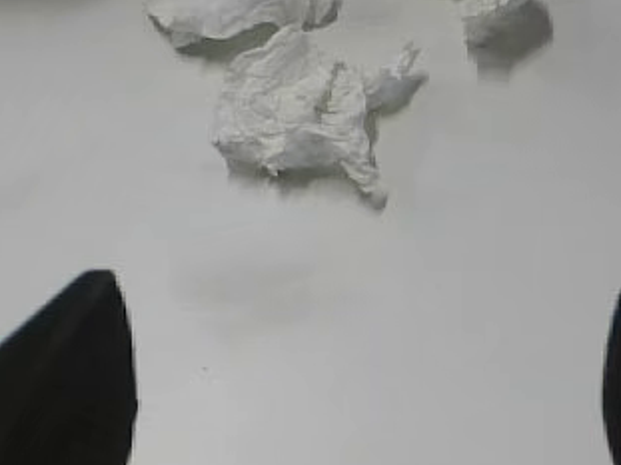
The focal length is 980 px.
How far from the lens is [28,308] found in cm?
35.5

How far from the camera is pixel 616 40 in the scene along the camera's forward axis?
40.7 centimetres

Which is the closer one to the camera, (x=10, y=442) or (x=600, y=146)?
(x=10, y=442)

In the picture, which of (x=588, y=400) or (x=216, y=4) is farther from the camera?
(x=216, y=4)

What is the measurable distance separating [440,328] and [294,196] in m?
0.077

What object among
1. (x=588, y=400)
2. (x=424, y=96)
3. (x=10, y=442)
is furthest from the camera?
(x=424, y=96)

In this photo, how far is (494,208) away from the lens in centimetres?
36.3

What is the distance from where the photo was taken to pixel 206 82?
409mm

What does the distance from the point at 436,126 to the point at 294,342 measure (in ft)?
0.355

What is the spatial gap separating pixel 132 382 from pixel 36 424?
0.032m

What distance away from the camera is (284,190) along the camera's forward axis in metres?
0.375

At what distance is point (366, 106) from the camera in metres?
0.377

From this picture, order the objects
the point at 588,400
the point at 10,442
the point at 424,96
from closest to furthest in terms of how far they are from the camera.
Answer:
1. the point at 10,442
2. the point at 588,400
3. the point at 424,96

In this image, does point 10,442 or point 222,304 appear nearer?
point 10,442

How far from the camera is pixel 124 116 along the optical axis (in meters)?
0.402

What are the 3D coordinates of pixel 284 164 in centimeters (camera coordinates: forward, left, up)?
(36.6, 1.0, 2.5)

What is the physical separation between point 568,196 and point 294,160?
104 millimetres

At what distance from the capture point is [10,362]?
9.8cm

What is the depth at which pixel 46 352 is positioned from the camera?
99 millimetres

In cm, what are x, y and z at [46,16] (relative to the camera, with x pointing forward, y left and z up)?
(44.1, 11.7, 9.6)

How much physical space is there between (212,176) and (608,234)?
151 millimetres

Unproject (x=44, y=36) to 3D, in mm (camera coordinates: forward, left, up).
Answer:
(433, 116, 86)

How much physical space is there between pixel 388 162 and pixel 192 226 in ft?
0.257
